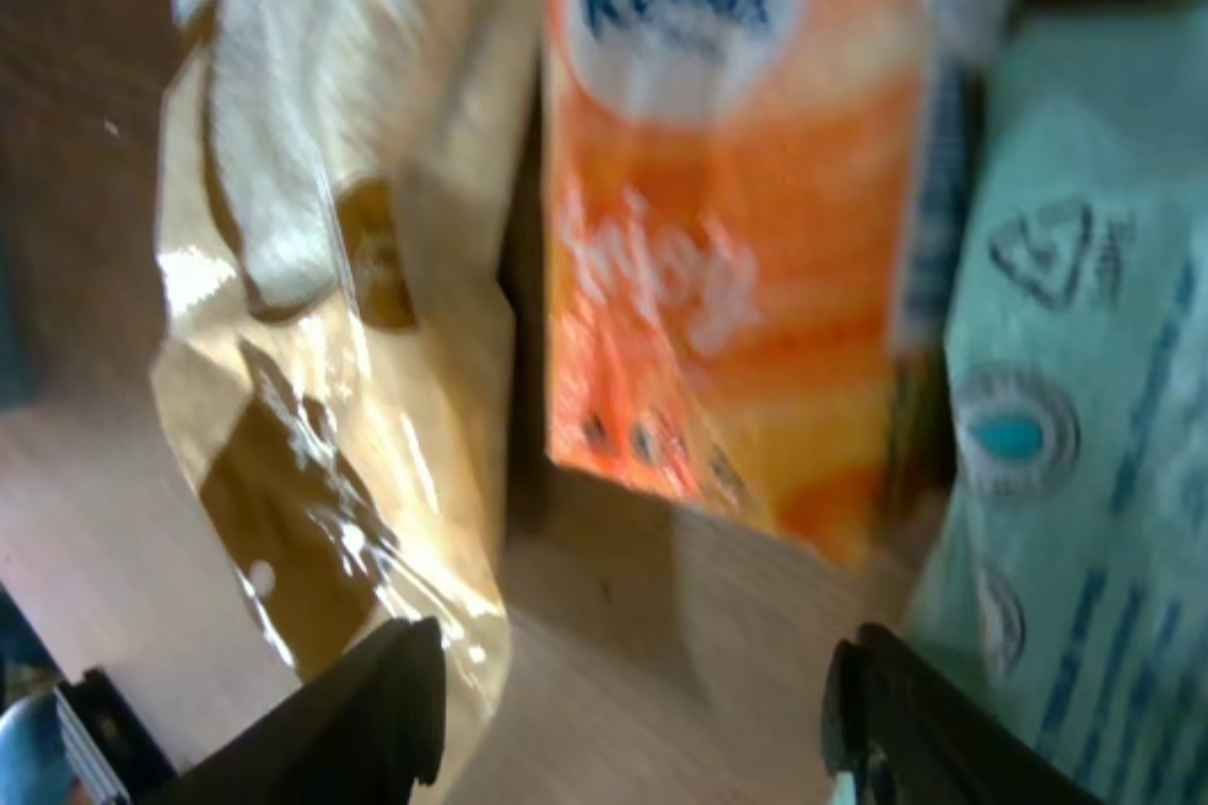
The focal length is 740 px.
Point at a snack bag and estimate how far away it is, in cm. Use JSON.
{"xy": [740, 301], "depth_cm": 8.1}
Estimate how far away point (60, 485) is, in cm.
38.5
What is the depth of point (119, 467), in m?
0.319
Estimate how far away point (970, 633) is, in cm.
7.4
